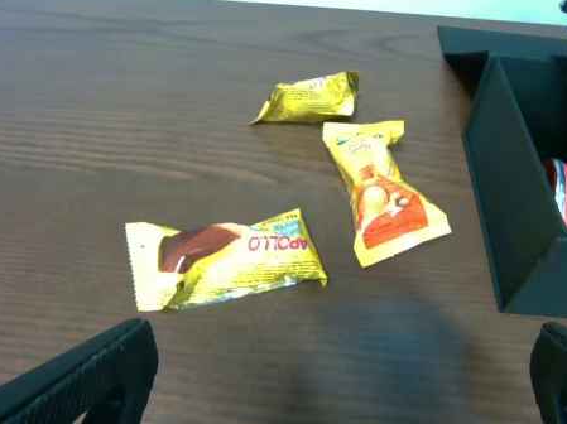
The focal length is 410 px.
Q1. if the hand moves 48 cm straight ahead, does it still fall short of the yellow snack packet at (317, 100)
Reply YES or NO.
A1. NO

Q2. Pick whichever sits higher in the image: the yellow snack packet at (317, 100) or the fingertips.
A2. the yellow snack packet at (317, 100)

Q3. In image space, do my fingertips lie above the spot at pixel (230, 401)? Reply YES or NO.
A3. YES

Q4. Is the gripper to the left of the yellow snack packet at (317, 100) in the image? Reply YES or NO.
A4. NO

